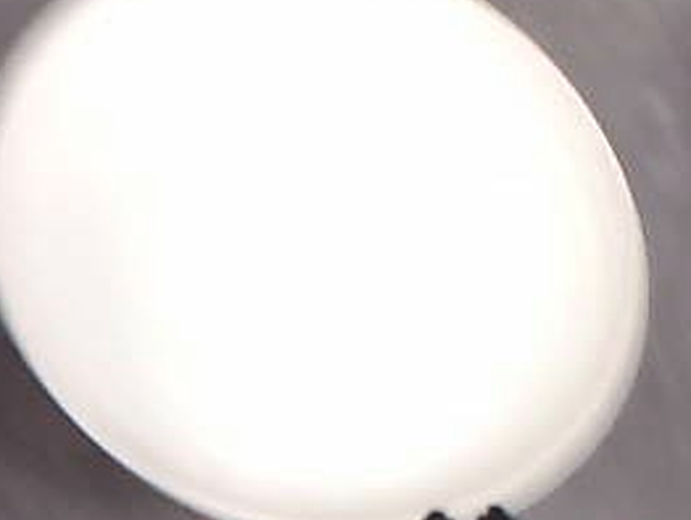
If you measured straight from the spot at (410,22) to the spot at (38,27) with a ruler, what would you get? approx. 12.0 cm
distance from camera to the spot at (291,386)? approx. 35.4 cm
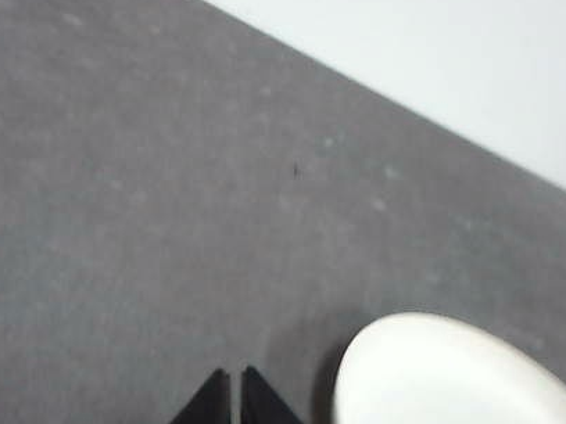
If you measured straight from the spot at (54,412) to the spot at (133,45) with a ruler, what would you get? approx. 36.4 cm
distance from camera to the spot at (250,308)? approx. 33.9 cm
